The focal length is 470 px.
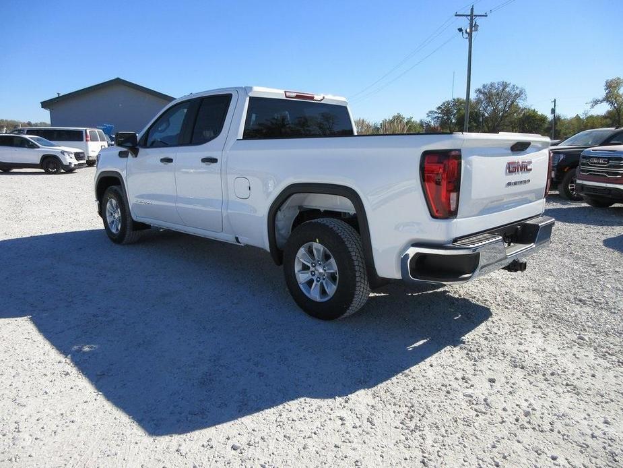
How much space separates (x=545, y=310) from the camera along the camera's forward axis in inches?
164

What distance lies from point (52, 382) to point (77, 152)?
19125mm

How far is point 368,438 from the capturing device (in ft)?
8.07

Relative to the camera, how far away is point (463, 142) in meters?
3.04

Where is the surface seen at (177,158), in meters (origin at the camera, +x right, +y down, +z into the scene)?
(-1.52, -0.86, 5.30)

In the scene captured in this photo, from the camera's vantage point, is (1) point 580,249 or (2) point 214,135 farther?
(1) point 580,249

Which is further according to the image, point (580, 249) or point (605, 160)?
point (605, 160)

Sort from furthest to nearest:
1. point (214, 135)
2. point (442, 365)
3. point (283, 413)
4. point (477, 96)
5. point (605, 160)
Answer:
1. point (477, 96)
2. point (605, 160)
3. point (214, 135)
4. point (442, 365)
5. point (283, 413)

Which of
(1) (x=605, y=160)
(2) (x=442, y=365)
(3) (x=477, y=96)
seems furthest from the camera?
(3) (x=477, y=96)

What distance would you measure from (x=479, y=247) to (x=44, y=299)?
3.94 m

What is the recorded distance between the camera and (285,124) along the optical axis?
16.9 ft

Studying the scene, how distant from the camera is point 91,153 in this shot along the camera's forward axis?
22.7 meters

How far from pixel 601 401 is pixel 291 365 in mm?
1907

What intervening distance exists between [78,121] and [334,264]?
113 feet

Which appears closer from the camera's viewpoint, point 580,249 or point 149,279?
point 149,279

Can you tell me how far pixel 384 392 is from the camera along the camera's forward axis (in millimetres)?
2896

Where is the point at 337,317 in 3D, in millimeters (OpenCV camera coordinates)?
(214, 679, 3812)

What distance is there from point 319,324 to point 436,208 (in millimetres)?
1432

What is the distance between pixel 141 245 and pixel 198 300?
2.73 meters

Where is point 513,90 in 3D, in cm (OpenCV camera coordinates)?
(2258, -1607, 5222)

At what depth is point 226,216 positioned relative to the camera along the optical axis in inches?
186

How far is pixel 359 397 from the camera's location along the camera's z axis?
2834 millimetres

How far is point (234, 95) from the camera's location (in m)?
4.87
